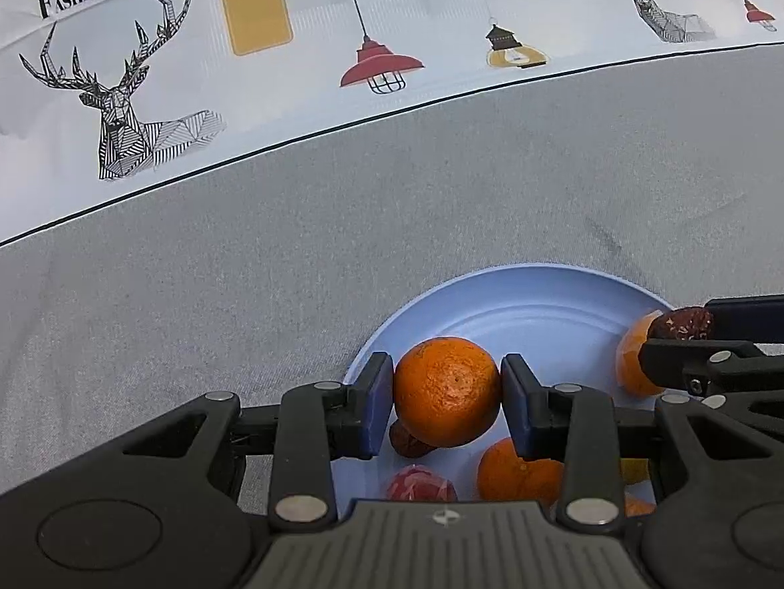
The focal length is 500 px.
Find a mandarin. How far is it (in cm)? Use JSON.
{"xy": [446, 392], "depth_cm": 14.1}
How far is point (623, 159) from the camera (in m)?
0.37
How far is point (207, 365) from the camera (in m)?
0.25
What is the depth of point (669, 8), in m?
0.56
